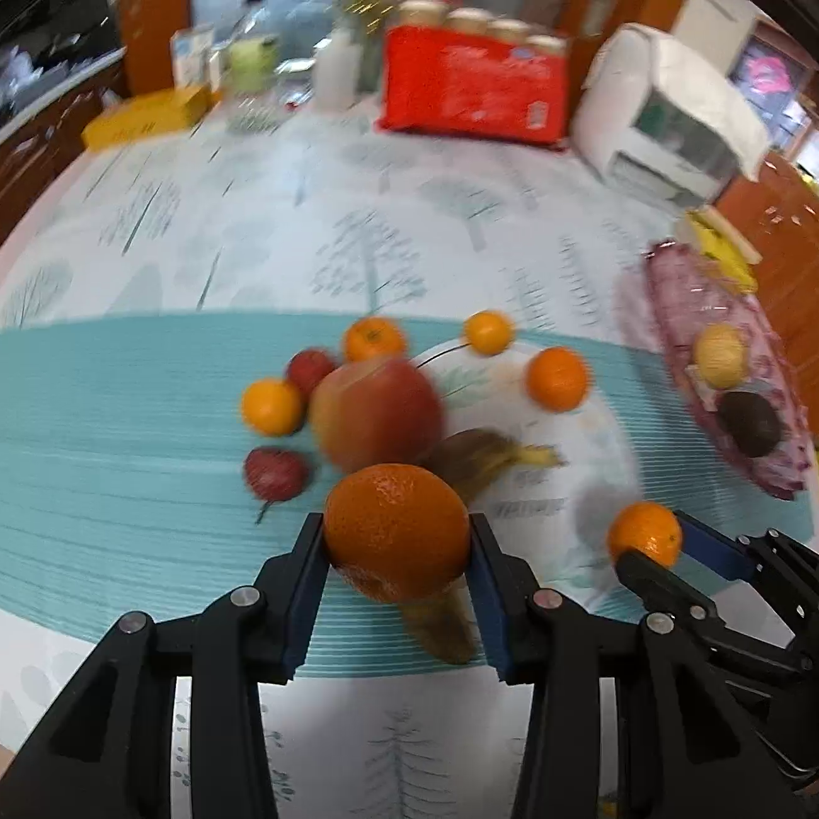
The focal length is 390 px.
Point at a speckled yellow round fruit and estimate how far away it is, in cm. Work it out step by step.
Position in the image: (488, 331)
Edge pixels: (472, 315), (505, 348)
Apparent span = sqrt((505 - 472)^2 + (348 - 315)^2) = 47 px
True span ≈ 3.1 cm
Distance from the camera = focal length * true span / apparent span = 390 * 3.1 / 47 = 25.7 cm
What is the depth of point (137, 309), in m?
0.239
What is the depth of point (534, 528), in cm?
22.0
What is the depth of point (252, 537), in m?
0.194
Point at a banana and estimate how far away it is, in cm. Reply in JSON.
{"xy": [471, 458], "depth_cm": 20.2}
